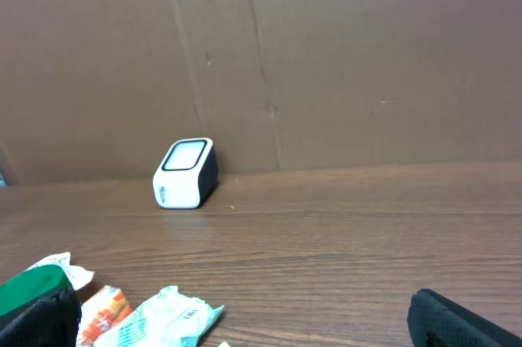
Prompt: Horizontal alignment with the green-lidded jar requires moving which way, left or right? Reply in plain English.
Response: Left.

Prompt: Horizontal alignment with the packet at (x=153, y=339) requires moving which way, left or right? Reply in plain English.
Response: Left.

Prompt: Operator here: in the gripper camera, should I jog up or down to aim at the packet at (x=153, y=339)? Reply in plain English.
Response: Direction: down.

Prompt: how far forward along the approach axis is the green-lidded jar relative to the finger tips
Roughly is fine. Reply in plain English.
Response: 17 cm ahead.

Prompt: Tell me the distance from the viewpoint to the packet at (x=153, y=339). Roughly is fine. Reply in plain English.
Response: 30 cm.

